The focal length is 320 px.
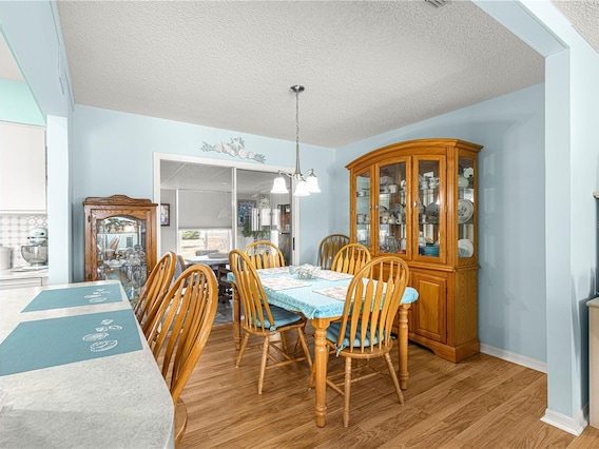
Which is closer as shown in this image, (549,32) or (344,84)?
(549,32)

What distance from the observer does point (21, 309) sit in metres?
1.50

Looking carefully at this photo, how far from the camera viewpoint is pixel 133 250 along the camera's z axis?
3.25m

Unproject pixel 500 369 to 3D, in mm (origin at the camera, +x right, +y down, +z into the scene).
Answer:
(1722, 1243, 2810)

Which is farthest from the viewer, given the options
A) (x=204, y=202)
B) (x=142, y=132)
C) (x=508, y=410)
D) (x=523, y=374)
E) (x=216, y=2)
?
(x=204, y=202)

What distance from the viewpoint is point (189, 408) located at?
216 centimetres

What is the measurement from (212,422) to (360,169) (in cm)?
296

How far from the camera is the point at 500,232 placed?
3.09 metres

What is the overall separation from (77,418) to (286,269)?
9.24 feet

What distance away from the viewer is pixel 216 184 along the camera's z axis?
4283 mm

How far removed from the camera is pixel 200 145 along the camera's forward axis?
389cm

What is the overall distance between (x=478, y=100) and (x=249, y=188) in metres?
2.78

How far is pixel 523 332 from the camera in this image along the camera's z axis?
2915 millimetres

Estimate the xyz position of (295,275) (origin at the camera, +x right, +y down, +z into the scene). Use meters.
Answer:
(-0.04, 0.48, 3.05)

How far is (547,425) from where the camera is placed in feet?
6.55

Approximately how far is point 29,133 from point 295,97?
7.99 ft

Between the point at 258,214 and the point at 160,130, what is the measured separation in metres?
1.62

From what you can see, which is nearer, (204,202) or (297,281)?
(297,281)

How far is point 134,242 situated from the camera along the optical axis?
325 cm

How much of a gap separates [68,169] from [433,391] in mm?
3298

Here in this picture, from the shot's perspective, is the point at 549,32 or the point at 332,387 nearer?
the point at 549,32

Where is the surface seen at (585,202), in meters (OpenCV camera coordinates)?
(1.81, -0.14, 2.08)

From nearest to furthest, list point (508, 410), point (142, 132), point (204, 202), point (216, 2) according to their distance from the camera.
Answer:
point (216, 2), point (508, 410), point (142, 132), point (204, 202)
